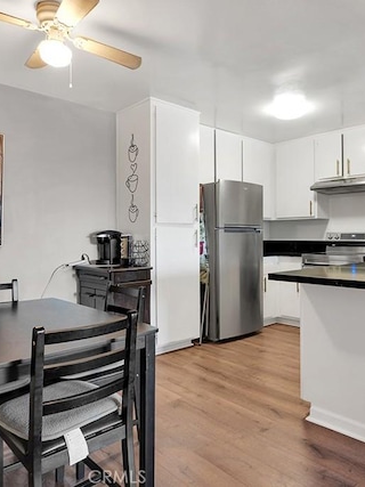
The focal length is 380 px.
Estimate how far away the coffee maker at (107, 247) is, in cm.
363.1
